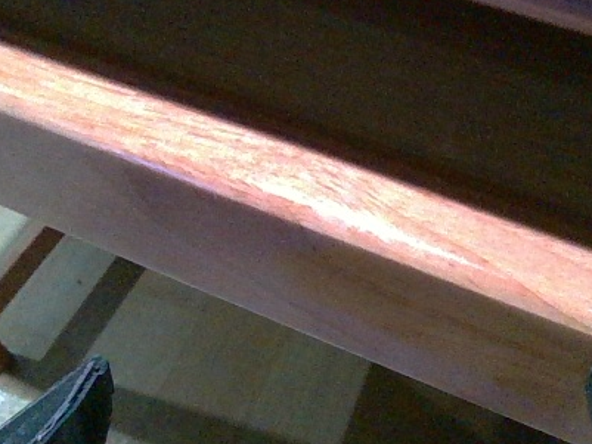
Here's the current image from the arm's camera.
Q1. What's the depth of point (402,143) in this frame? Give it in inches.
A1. Somewhere near 5.1 in.

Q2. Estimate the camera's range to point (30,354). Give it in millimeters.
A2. About 794 mm from the camera.

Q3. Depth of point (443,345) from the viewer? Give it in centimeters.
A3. 11.6 cm or so.

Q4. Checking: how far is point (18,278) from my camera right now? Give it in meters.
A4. Somewhere near 0.782 m.

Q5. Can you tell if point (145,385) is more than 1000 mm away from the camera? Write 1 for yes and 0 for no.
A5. 0

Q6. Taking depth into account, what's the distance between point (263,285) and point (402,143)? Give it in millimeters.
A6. It's about 44 mm.

